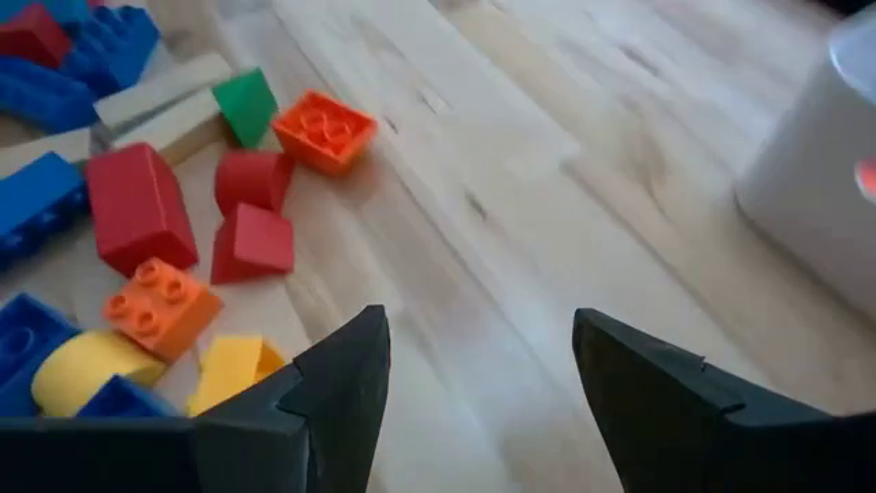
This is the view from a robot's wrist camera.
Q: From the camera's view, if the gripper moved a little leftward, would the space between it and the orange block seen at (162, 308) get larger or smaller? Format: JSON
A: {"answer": "smaller"}
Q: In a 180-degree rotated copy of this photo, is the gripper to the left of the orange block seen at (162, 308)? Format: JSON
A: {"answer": "yes"}
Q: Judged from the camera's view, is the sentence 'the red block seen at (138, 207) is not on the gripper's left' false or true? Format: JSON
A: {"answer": "false"}
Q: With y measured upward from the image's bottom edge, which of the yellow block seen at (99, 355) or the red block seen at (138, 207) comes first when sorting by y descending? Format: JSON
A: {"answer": "the red block"}
